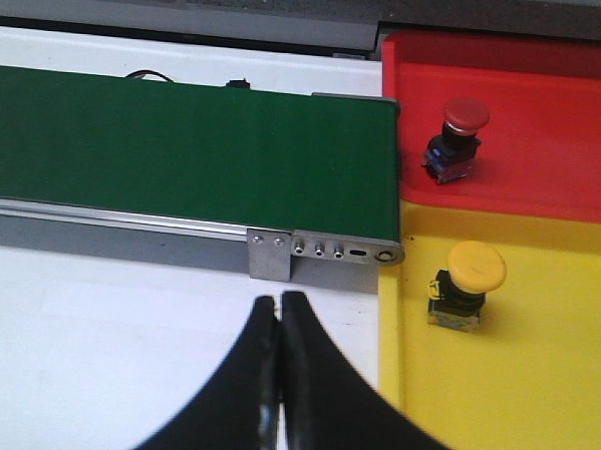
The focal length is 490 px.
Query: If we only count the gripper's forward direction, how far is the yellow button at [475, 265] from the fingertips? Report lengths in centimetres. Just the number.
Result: 20
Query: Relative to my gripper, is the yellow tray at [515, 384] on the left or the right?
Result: right
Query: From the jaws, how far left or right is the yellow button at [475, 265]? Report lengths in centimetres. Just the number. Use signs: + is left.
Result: -13
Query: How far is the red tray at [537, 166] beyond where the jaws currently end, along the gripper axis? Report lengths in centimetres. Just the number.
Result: 36
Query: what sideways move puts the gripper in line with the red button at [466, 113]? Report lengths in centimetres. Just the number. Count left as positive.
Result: -15
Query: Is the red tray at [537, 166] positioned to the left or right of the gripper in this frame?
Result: right
